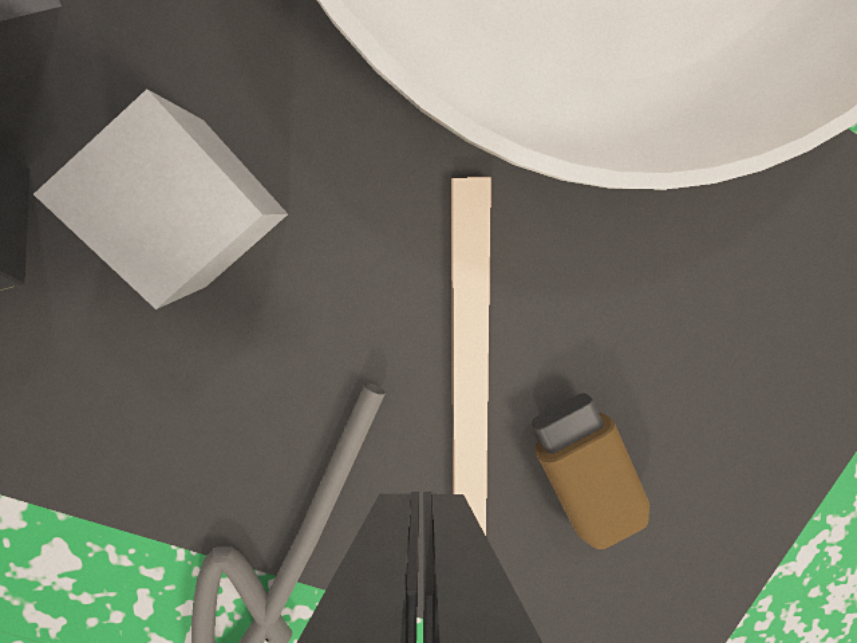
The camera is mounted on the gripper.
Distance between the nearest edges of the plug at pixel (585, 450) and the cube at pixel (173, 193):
93 millimeters
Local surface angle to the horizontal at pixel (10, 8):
90°
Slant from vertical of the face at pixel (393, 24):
56°
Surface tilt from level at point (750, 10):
0°
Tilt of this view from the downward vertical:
15°
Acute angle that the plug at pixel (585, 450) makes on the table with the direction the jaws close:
62°
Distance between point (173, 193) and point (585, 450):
125 millimeters
